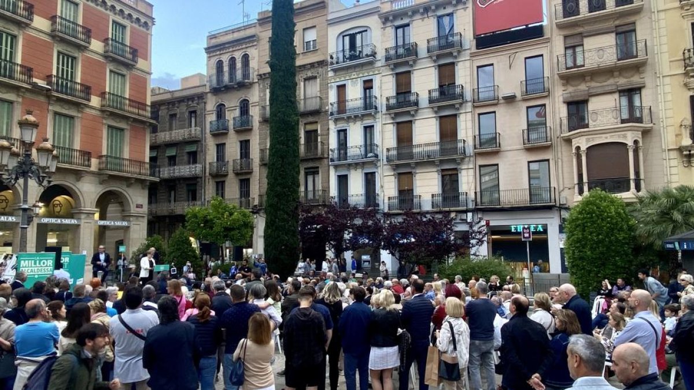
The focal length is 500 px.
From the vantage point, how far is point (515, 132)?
29125mm

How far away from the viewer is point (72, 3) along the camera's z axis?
27.7 m

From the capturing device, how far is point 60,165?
26.0 m

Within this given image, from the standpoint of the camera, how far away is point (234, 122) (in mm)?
37656

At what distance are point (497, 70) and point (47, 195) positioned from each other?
26804 millimetres

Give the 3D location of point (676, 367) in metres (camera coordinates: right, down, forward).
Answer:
(5.72, 3.00, 8.70)

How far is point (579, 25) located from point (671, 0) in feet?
14.1

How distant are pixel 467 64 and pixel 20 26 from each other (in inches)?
952

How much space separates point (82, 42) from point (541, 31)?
2562 centimetres

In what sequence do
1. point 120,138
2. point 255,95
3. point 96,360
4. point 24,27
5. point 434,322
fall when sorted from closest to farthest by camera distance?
point 96,360
point 434,322
point 24,27
point 120,138
point 255,95

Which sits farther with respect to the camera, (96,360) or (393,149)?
(393,149)

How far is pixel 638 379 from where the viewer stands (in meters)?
3.62

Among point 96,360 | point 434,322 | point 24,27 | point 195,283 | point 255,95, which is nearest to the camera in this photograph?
point 96,360

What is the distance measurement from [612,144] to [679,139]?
2990 mm

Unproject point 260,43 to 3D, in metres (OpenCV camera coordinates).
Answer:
(-6.42, -11.30, 37.25)

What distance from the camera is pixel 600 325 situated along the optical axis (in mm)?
9820

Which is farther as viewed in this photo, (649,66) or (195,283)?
(649,66)

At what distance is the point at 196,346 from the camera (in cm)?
598

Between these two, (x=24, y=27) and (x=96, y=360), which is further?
(x=24, y=27)

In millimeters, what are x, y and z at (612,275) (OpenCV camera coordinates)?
(10031, 3063, 18969)

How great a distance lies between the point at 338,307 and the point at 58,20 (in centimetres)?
2598

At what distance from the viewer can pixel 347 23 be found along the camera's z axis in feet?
113

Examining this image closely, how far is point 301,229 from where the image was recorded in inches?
1141
